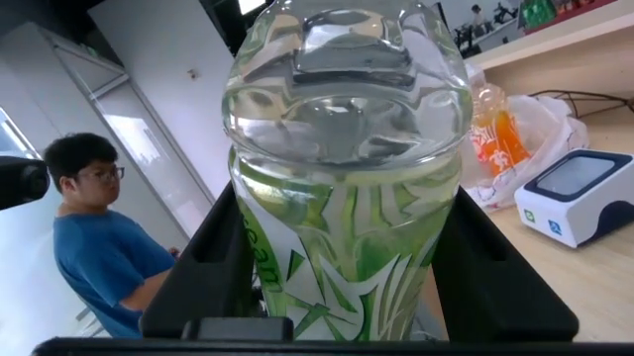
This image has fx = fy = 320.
The point at 608,336 sits 0.285 metres from the camera.
The z-distance from the camera to the point at 592,324 is 0.300 metres.
Seen from the camera, the point at 602,337 lies at a depth of 0.287 metres.
The image puts the point at 562,188 at a depth of 0.395 metres.
Of the point at 604,99 and the point at 602,179, the one sitting further away is the point at 604,99.
From the look of it, the point at 603,261 is 0.347 metres from the camera.
Measured point to point, the point at 562,188 and the point at 608,336 are 0.172 metres apart.
The point at 602,337 and the point at 602,179 sit about 0.172 metres from each other.
